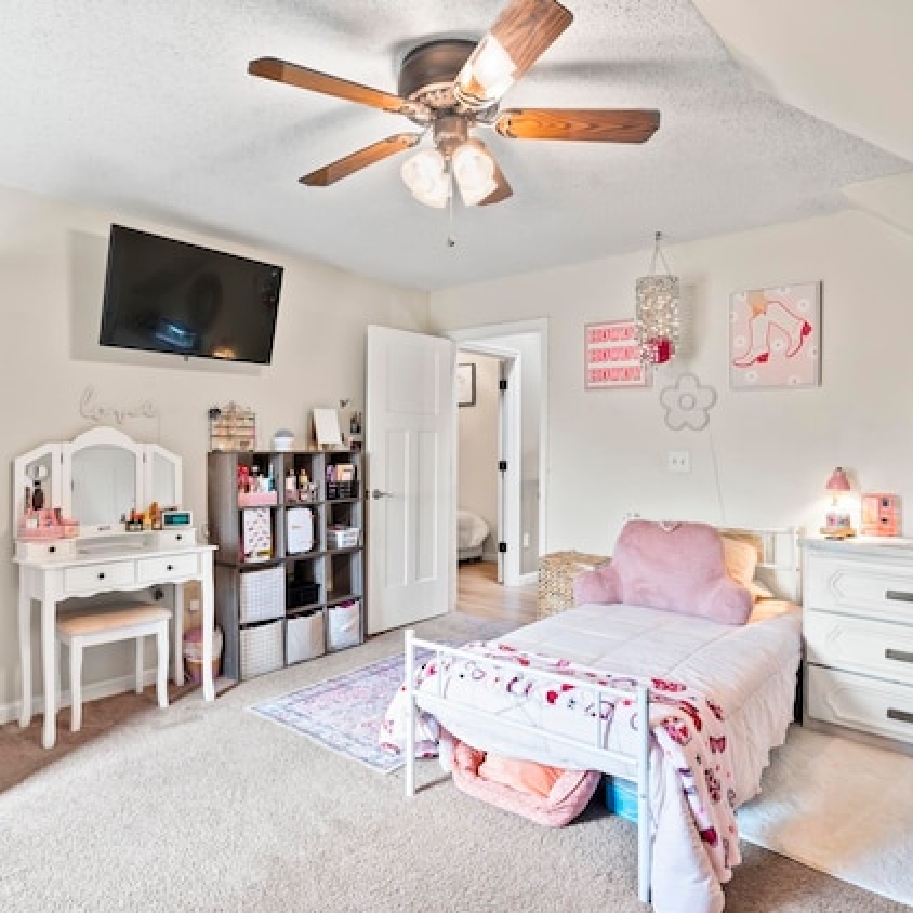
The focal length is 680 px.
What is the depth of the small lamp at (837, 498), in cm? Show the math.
Edges: (839, 466), (839, 538)
Actual size ≈ 34.4 cm
Size in pixels = 538 − 466 = 72 px
Depth = focal length × actual size / size in pixels = 680 × 34.4 / 72 = 324.9 cm
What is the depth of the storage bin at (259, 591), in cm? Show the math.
Edges: (262, 569), (262, 621)
Actual size ≈ 28.4 cm
Size in pixels = 621 − 569 = 52 px
Depth = focal length × actual size / size in pixels = 680 × 28.4 / 52 = 371.4 cm
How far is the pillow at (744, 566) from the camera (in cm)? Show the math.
Edges: (739, 532), (754, 599)
Actual size ≈ 33.9 cm
Size in pixels = √((754 − 739)² + (599 − 532)²) = 69 px
Depth = focal length × actual size / size in pixels = 680 × 33.9 / 69 = 334.1 cm
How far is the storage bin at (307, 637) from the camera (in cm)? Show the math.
Edges: (322, 609), (288, 665)
Actual size ≈ 37.0 cm
Size in pixels = √((322 − 288)² + (665 − 609)²) = 66 px
Depth = focal length × actual size / size in pixels = 680 × 37.0 / 66 = 381.2 cm
